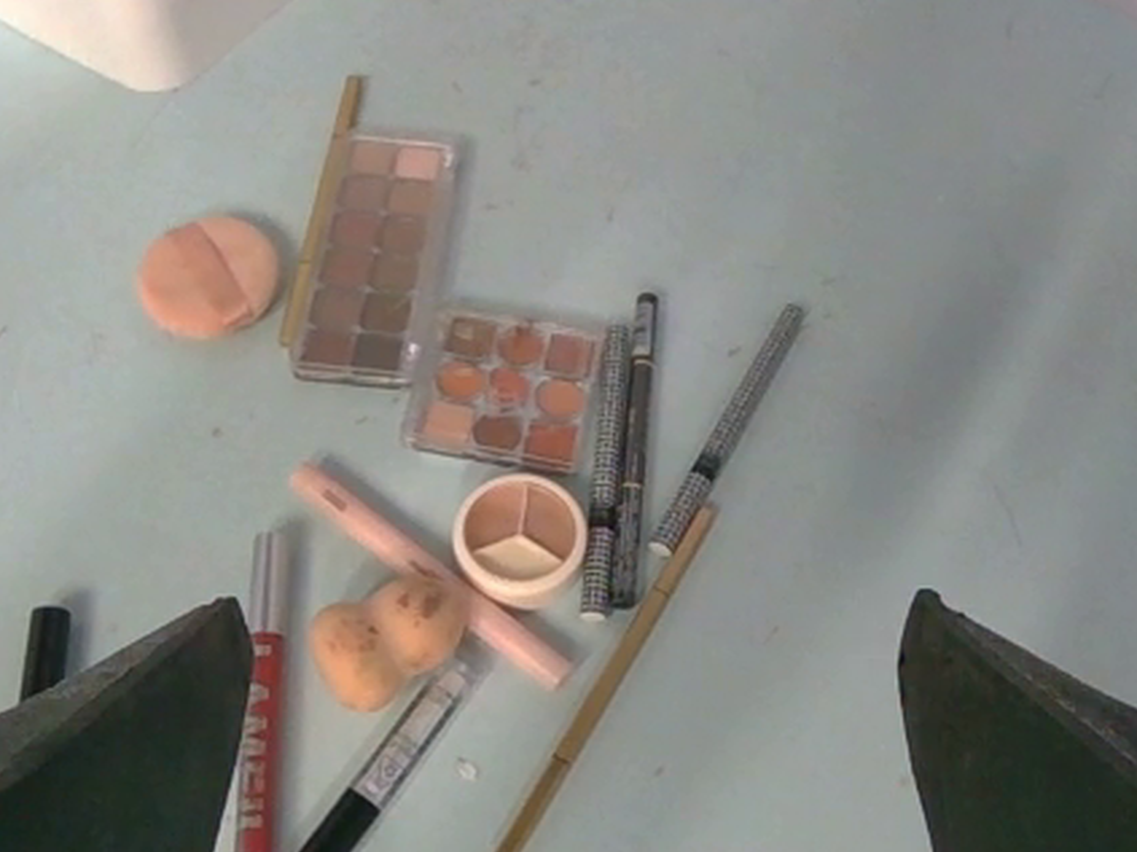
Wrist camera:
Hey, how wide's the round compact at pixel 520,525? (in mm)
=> Around 48 mm.
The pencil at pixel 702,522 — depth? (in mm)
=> Around 444 mm.
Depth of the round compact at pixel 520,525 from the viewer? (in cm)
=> Around 43.0 cm.
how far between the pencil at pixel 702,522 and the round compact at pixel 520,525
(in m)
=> Around 0.070 m.
